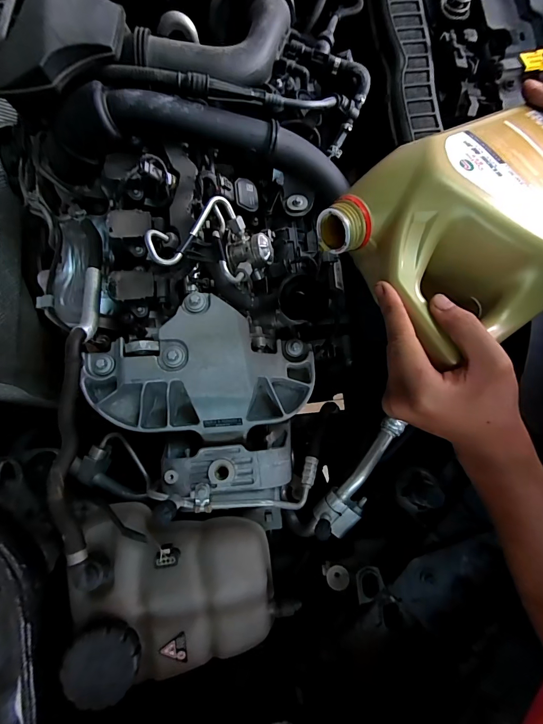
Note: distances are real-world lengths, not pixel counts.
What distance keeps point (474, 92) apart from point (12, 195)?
0.76 m

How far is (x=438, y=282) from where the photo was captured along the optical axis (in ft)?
1.02

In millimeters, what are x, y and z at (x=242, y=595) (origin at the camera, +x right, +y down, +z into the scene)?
(-30, 242, 366)

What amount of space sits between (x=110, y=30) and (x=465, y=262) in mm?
460

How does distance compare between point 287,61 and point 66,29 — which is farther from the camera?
point 287,61

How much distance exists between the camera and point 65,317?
0.51 metres

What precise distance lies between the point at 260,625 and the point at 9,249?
2.257 ft

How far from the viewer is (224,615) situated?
35.6 centimetres

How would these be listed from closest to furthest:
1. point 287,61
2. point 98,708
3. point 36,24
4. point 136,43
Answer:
point 98,708, point 36,24, point 136,43, point 287,61

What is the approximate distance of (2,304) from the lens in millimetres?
581

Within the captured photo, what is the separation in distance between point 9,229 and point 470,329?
730mm

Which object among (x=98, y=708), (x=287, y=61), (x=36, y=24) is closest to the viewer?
(x=98, y=708)

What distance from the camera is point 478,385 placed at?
24.6 centimetres

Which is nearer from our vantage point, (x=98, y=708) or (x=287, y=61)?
(x=98, y=708)

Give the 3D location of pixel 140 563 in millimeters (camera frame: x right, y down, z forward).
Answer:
(-132, 202, 355)

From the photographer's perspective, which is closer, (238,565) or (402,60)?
(238,565)

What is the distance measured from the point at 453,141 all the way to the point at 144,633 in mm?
519

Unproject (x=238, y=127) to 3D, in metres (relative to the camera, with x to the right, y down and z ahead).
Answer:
(-0.043, -0.301, 0.453)

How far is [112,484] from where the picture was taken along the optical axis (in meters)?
0.47

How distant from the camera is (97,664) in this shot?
318 mm

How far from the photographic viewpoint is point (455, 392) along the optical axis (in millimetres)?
246

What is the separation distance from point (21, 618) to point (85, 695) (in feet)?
0.29

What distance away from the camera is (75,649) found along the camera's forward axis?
1.040 ft
